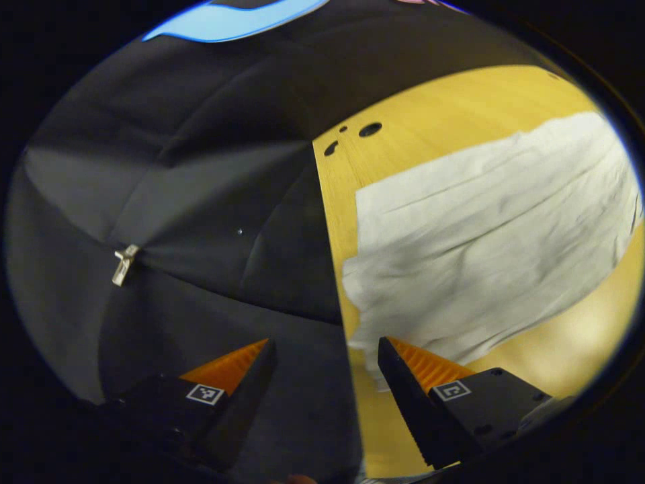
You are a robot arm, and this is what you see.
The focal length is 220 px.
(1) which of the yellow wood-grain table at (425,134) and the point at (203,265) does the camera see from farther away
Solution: The point at (203,265).
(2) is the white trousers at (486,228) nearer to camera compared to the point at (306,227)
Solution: Yes.
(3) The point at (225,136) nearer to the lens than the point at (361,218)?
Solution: No.
